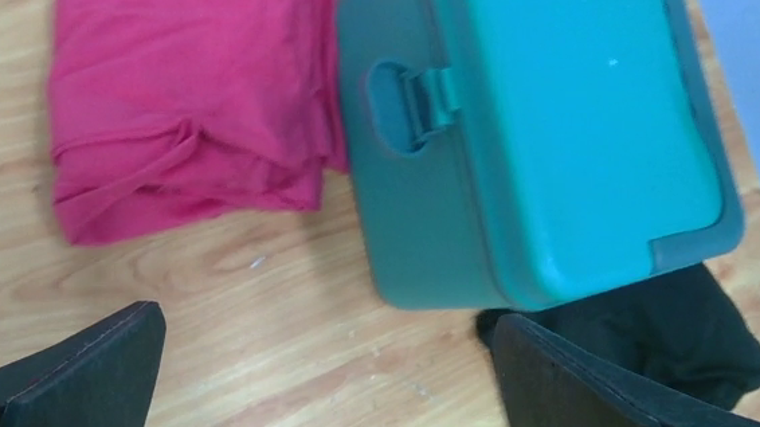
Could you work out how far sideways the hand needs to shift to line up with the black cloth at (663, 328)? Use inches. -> 9.8 in to the right
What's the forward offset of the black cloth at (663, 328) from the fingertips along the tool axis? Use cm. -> approx. 15.3 cm
